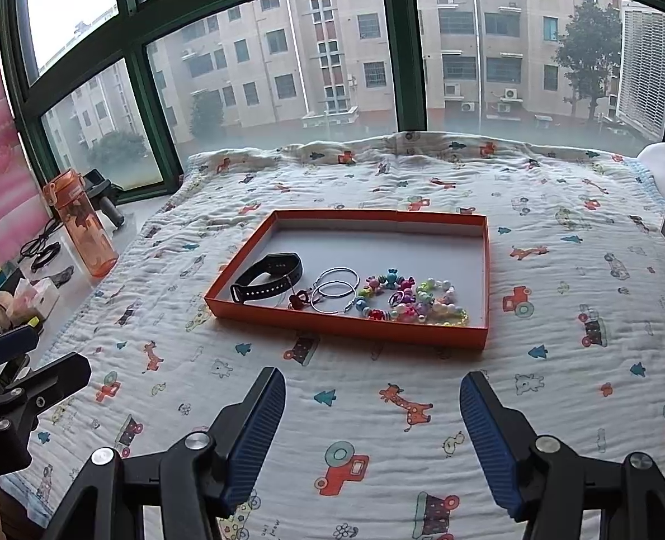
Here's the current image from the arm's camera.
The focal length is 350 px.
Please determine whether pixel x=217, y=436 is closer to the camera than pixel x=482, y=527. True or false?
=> true
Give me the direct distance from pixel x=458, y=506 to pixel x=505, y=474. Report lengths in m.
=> 0.169
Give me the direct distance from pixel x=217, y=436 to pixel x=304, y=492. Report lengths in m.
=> 0.183
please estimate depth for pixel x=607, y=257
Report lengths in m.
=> 0.333
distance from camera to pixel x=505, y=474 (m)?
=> 0.064
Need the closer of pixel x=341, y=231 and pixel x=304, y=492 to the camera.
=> pixel x=304, y=492
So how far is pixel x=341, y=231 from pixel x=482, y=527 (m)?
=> 0.395
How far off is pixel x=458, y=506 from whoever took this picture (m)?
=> 0.182
